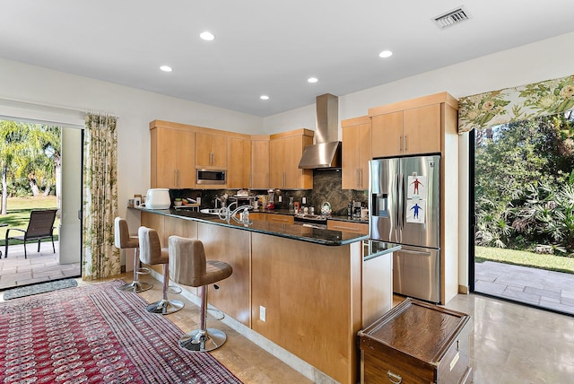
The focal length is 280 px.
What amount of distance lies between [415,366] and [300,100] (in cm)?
466

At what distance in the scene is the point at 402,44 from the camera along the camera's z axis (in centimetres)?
324

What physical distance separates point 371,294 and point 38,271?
5.28 metres

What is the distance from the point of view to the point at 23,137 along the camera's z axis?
418cm

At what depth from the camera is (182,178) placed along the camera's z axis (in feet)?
16.4

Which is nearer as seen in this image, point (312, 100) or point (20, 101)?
point (20, 101)

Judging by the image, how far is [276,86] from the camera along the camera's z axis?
182 inches

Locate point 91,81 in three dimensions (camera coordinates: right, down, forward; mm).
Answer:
(-2987, -1696, 4297)

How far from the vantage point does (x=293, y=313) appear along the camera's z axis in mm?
2158

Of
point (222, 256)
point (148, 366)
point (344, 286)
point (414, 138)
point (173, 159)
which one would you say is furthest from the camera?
point (173, 159)

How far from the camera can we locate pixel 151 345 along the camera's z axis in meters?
2.47

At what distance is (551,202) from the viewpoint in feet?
10.8

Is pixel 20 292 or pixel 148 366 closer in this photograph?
pixel 148 366

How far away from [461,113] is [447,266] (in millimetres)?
1963

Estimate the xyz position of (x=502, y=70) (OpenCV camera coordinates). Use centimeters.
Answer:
(261, -147, 340)

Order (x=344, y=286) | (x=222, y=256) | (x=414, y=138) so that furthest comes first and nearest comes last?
(x=414, y=138)
(x=222, y=256)
(x=344, y=286)

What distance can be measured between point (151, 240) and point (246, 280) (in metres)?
1.19

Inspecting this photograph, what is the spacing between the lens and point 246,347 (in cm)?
245

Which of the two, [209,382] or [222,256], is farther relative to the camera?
[222,256]

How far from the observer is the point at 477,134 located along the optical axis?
374 cm

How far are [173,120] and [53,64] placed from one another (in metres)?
1.80

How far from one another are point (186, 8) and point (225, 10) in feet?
1.19

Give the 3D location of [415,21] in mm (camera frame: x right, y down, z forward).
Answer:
(1278, -1696, 2785)
